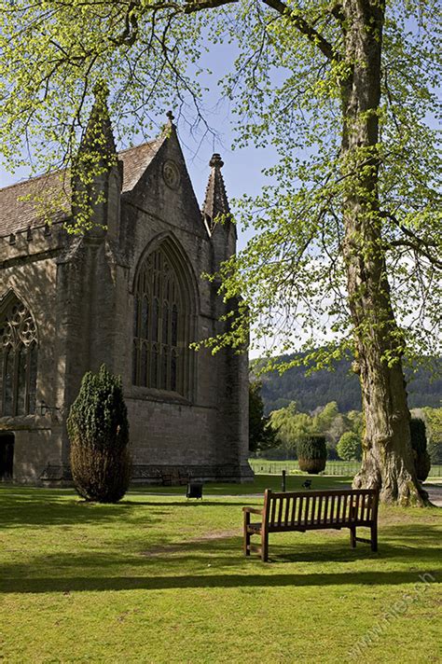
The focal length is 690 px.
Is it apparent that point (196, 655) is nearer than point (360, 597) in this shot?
Yes

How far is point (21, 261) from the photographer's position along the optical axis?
27750 mm

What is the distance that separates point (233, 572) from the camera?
761 cm

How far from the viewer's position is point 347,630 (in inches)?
209

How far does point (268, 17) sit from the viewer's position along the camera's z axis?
15.8 m

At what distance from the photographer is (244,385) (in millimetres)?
32219

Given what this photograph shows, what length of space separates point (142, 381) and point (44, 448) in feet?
18.0

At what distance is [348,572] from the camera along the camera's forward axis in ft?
25.1

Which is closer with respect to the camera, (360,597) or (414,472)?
(360,597)

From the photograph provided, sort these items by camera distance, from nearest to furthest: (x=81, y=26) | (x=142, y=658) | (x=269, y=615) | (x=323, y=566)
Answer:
(x=142, y=658) < (x=269, y=615) < (x=323, y=566) < (x=81, y=26)

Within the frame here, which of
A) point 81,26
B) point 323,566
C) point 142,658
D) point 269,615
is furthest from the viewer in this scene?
point 81,26

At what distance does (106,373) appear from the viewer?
1747 centimetres

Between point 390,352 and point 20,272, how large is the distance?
19060 mm

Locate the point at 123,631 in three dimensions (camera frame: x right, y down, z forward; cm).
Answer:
(-74, 229, 525)

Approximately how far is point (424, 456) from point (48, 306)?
17400mm

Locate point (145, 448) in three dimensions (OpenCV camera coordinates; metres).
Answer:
(-3.01, 4.60, 27.27)

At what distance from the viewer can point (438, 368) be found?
14633mm

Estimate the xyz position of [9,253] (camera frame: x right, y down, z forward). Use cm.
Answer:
(-863, -322, 2812)

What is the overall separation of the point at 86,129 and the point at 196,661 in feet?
49.0

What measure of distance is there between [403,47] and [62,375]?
50.1ft

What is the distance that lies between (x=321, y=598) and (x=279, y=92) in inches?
522

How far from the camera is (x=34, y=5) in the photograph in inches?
563

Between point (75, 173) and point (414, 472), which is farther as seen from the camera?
point (75, 173)
